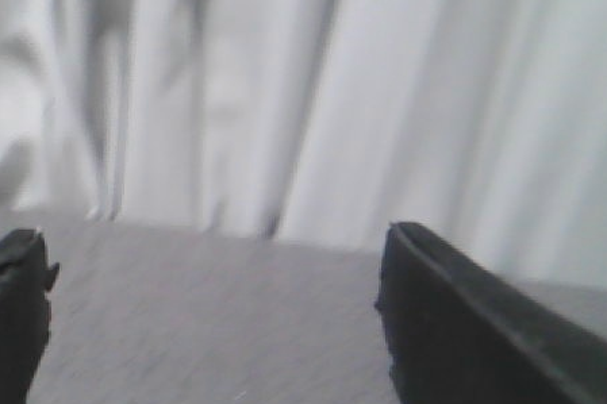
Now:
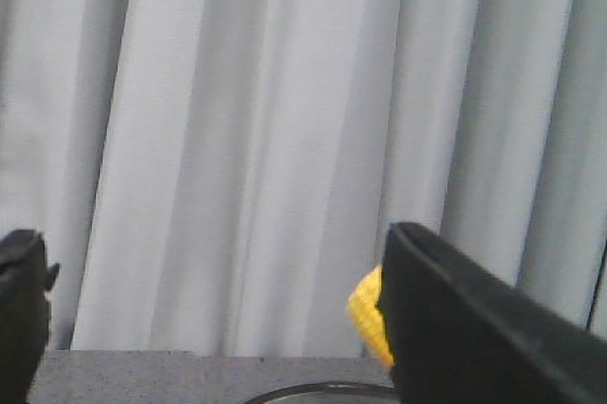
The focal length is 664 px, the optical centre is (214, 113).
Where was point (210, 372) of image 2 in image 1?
hidden
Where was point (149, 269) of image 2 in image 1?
[373, 164]
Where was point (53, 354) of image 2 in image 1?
[260, 239]
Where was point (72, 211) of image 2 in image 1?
[290, 90]
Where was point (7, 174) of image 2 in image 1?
[221, 43]
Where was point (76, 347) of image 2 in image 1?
[283, 235]
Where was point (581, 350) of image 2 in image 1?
on the gripper
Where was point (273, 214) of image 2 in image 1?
[537, 114]
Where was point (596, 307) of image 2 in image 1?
out of view
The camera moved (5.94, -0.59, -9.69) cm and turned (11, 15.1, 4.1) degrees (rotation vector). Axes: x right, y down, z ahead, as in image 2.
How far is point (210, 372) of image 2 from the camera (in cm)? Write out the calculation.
Same point in image 1: hidden, so can't triangulate
Estimated depth ≈ 69.4 cm
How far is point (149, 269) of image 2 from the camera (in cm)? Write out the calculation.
Same point in image 1: (373, 164)
Lens distortion: small
Corrected for the turn = (373, 164) rotated by (-11, -15.1, -4.1) degrees = (205, 288)
Parallax in x = 205 − 149 = 56 px
Pixels from centre = 205 − 214 = -9 px
Depth = (focal length × move right − pixels from centre × move ahead) ÷ parallax = (664 × 5.94 − (-9) × (-9.69)) ÷ 56 = (3944.16 − 87.21) ÷ 56 = 3856.95 ÷ 56 = 68.9 cm
